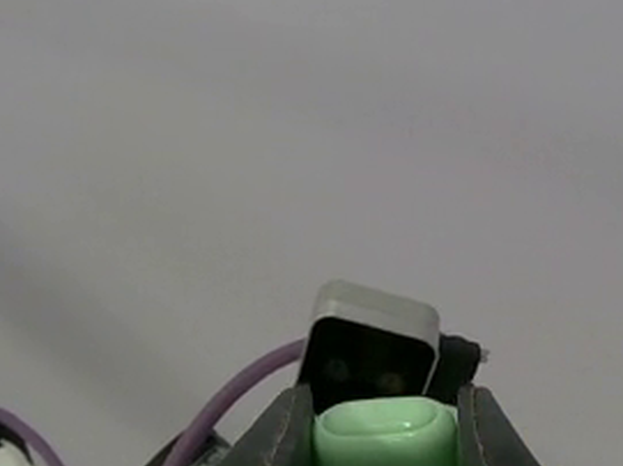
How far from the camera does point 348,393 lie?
30.5 cm

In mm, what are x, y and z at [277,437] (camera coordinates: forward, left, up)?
(119, 4, -27)

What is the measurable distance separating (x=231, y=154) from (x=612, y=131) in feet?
0.982

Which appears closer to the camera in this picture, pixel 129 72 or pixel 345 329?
pixel 345 329

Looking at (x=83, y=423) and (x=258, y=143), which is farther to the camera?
(x=83, y=423)

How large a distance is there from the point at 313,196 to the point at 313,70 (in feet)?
0.321

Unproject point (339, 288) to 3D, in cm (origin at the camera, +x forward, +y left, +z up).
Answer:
(30.4, -1.0, -1.9)

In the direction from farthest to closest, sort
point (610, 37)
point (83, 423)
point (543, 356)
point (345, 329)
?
point (83, 423), point (543, 356), point (610, 37), point (345, 329)

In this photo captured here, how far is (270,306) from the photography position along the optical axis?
2.471 feet

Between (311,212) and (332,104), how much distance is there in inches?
3.41

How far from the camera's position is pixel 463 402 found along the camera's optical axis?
134 mm

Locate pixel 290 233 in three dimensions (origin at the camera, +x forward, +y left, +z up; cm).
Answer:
(73.9, 1.5, -0.1)

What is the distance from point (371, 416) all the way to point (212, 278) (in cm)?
62.1

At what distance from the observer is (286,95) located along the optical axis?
71.4 cm

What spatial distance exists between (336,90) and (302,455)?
61.0 cm

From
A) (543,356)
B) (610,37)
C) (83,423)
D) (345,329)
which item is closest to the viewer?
(345,329)

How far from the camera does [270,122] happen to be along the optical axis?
2.362 ft

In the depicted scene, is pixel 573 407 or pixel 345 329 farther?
pixel 573 407

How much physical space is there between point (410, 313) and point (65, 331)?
0.533 metres

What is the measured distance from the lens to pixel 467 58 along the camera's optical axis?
2.287 ft

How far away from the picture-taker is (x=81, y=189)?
0.744 m

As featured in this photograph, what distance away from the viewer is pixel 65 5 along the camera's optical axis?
709 mm

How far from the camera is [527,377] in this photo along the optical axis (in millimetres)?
744
